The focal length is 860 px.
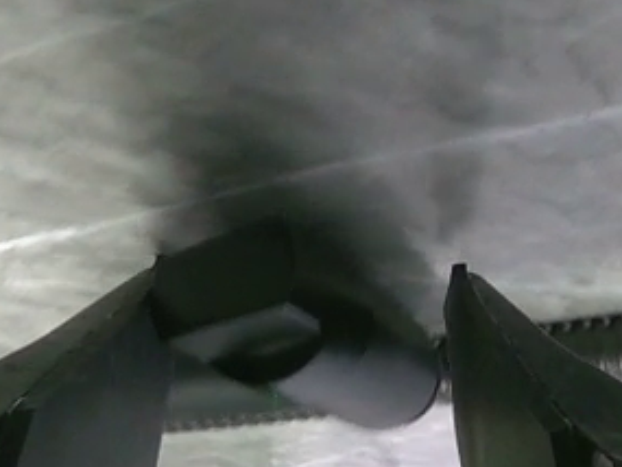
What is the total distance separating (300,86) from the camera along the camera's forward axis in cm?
10.6

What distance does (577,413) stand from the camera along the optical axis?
8.5 cm

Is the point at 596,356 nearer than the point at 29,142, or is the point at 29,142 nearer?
the point at 29,142

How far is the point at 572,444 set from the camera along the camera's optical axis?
76mm

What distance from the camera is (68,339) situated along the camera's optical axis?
0.111 metres

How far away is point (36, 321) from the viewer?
17.8 cm

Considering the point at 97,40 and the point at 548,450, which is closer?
the point at 548,450

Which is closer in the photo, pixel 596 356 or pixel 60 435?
pixel 60 435

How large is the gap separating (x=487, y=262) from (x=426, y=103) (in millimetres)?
52

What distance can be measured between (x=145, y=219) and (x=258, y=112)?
1.40 inches

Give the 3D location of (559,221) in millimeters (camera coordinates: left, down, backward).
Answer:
(-41, -2, -139)

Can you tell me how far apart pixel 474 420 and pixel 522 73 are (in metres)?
0.045

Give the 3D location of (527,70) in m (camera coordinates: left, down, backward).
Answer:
(-0.026, -0.020, -0.103)

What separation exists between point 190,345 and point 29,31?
5.2cm

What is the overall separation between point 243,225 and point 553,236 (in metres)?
0.053

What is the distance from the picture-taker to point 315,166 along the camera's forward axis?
0.124 m

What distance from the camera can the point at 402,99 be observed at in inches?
4.28

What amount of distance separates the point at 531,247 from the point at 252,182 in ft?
0.171

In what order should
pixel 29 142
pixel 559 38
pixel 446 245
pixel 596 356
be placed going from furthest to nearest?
pixel 596 356, pixel 446 245, pixel 29 142, pixel 559 38

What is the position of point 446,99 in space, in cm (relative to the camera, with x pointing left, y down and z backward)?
(-1.7, -1.7, -10.9)

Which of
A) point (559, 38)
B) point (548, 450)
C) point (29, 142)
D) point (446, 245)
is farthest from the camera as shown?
point (446, 245)

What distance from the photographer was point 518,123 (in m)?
0.114

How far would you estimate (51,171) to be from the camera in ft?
0.409
